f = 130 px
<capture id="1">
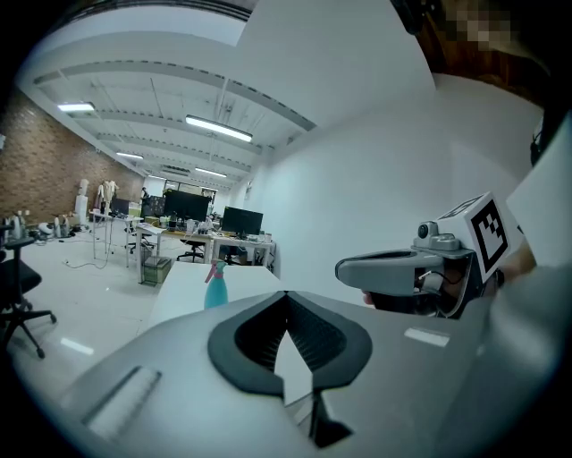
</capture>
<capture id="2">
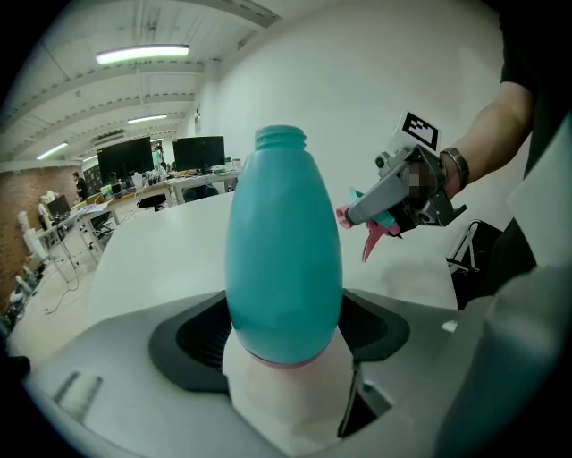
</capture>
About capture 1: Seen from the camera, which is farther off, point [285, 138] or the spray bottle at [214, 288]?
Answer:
Point [285, 138] is the farther one.
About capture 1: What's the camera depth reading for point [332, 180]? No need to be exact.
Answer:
The depth is 1.4 meters.
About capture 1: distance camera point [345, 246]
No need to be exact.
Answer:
I'd estimate 1.2 meters.
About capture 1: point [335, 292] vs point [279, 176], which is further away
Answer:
I think point [279, 176].
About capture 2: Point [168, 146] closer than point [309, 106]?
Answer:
no
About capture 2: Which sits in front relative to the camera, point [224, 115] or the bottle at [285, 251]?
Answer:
The bottle at [285, 251] is nearer the lens.
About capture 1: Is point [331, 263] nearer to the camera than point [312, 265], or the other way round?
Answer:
Point [331, 263] is nearer the lens.
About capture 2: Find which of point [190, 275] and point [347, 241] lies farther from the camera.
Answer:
Looks like point [347, 241].
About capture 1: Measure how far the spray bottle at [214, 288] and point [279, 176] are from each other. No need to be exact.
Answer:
Around 2.4 meters, point to point.
